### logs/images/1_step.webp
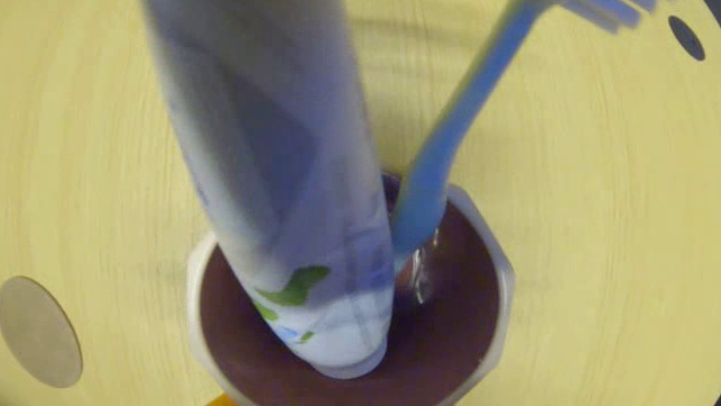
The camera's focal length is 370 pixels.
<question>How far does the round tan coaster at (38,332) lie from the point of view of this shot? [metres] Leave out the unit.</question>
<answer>0.158</answer>
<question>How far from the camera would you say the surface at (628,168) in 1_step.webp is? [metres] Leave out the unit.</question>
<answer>0.191</answer>
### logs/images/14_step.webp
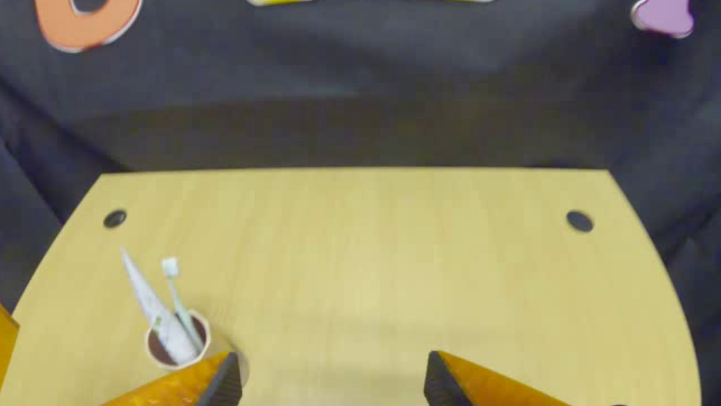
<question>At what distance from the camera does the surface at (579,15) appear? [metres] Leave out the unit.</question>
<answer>0.388</answer>
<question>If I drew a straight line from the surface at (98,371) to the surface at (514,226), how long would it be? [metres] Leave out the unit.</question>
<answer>0.685</answer>
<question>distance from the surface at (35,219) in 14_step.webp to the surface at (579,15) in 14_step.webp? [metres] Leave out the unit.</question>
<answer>1.174</answer>
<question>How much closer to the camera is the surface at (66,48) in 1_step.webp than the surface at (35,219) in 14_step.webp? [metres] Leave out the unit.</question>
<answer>0.418</answer>
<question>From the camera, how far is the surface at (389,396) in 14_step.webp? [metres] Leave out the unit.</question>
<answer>0.364</answer>
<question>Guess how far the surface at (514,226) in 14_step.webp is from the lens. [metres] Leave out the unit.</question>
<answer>0.550</answer>
